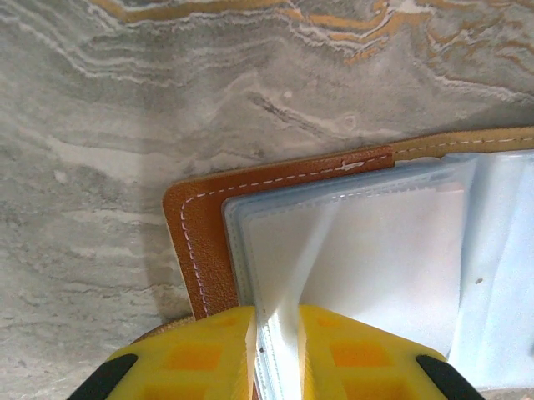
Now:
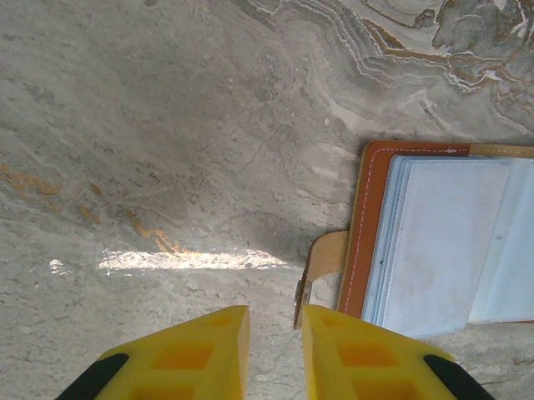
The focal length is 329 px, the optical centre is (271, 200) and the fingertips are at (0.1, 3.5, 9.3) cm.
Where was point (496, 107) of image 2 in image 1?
[435, 68]
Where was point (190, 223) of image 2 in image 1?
out of view
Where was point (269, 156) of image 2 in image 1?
out of view
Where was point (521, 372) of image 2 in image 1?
out of view
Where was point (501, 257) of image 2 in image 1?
[486, 315]
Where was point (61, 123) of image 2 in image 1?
out of view
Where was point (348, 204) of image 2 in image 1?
[172, 284]
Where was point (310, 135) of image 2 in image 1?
[41, 204]
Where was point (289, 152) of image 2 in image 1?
[17, 239]
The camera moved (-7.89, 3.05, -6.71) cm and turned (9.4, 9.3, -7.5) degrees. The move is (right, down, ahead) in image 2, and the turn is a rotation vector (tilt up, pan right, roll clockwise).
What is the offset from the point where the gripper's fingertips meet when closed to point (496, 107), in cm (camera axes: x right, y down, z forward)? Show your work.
In image 1: (435, 68)
Lens distortion: small
Corrected for the turn = (435, 68) rotated by (-9.4, -9.3, 7.5) degrees = (378, 150)
Parallax in x = 378 − 496 = -118 px
Pixels from centre = 378 − 271 = 107 px
Depth = (focal length × move right − pixels from centre × move ahead) / parallax = (329 × (-7.89) − 107 × (-6.71)) / (-118) = (-2595.81 − (-717.97)) / (-118) = -1877.84 / (-118) = 15.9 cm
Right of the camera ≈ 11.1 cm
Down from the camera ≈ -4.6 cm
From the fingertips = (right, down, depth) − fingertips = (11.1, -4.6, 15.9) − (0.1, 3.5, 9.3) = (11.0, -8.1, 6.6) cm
Would the fingertips close on that exact spot? no
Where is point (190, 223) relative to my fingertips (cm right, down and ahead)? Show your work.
In image 1: out of view, so can't triangulate
Estimated depth ≈ 12.6 cm
Right of the camera = (x − centre x) × depth / focal length = (190 − 271) × 12.6 / 329 = -3.1 cm
Down from the camera = (y − centre y) × depth / focal length = (223 − 200) × 12.6 / 329 = 0.9 cm
From the fingertips = (right, down, depth) − fingertips = (-3.1, 0.9, 12.6) − (0.1, 3.5, 9.3) = (-3.2, -2.6, 3.3) cm
Would the fingertips close on that exact spot? no
